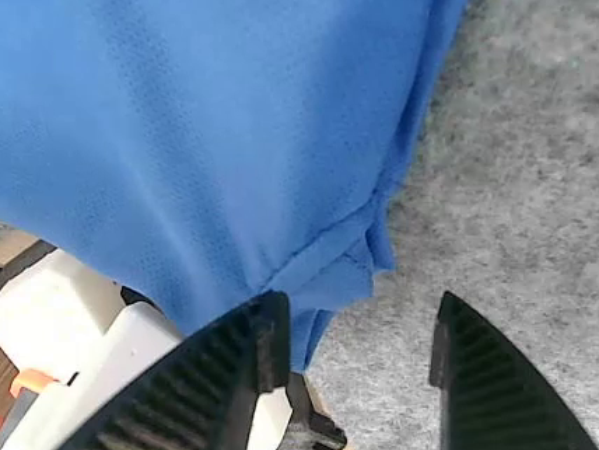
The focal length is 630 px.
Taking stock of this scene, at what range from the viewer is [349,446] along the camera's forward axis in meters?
0.231

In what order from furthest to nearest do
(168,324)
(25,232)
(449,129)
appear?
(25,232), (168,324), (449,129)

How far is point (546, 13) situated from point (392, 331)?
100 millimetres

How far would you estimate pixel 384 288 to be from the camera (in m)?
0.170

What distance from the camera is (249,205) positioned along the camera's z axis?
0.151 meters

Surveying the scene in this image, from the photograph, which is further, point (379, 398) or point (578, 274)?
point (379, 398)

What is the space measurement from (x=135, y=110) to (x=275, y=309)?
0.195 feet

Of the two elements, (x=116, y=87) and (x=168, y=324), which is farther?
(x=168, y=324)

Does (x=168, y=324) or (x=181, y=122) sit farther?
(x=168, y=324)

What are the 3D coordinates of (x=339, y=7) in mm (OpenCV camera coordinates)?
(7, -38, 110)

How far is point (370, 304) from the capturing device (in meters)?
0.176

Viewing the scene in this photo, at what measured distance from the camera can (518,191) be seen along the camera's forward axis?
0.136 metres

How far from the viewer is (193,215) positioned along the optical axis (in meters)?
0.160

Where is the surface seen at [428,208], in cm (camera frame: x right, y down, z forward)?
(3.1, -0.4, 14.7)

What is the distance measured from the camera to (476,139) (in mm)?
131

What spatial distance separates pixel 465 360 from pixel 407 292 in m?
0.062

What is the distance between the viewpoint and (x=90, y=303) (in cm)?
19.8

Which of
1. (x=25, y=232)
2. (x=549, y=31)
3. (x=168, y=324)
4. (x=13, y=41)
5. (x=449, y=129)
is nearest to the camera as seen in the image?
(x=549, y=31)

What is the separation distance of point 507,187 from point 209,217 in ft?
0.237

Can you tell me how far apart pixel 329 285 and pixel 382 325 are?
0.031 metres

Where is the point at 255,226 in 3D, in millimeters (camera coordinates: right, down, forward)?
(-11, 0, 154)

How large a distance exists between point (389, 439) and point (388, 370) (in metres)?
0.039

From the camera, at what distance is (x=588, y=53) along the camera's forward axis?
11.2 cm
